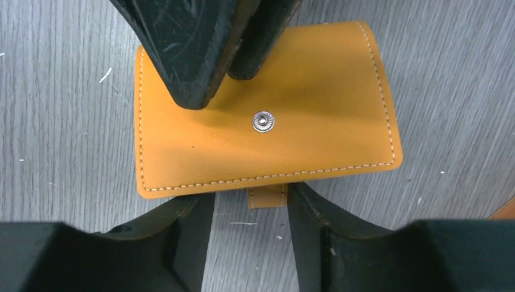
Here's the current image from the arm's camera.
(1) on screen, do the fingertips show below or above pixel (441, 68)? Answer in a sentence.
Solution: In the photo, the fingertips are below pixel (441, 68).
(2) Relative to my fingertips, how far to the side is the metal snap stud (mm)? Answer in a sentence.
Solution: Taken left-right from the claw, the metal snap stud is located 7mm right.
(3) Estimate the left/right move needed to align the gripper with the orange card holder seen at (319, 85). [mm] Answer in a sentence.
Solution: The left/right displacement of the orange card holder relative to the tool tip is 29mm right.
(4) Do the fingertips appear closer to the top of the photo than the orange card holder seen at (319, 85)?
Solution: No.
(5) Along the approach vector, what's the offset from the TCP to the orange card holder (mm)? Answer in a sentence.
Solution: The axial distance from the jaws to the orange card holder is 6mm.
